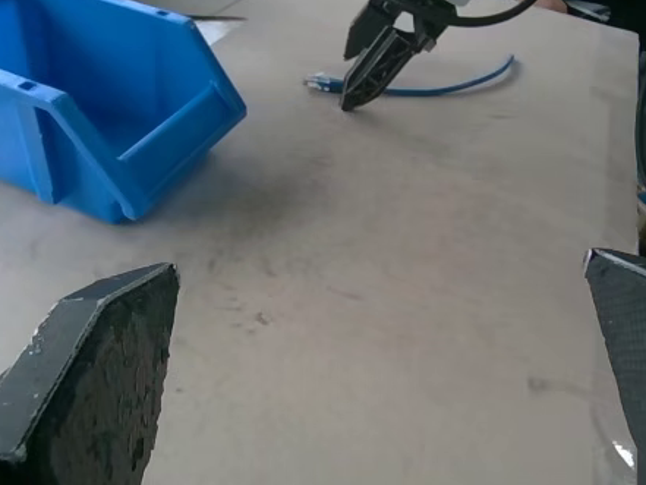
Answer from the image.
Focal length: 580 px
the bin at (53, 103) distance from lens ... 254 mm
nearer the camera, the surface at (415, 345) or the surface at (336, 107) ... the surface at (415, 345)
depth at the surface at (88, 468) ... 66 mm
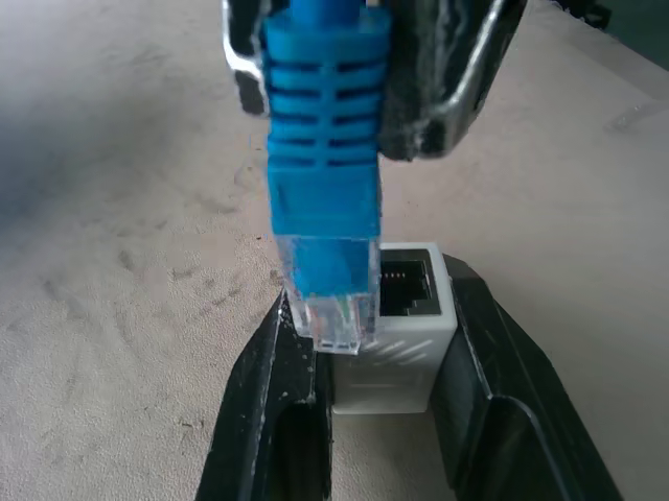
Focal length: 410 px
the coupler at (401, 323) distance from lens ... 71 mm
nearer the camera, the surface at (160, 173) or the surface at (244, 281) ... the surface at (244, 281)
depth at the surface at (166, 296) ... 111 mm
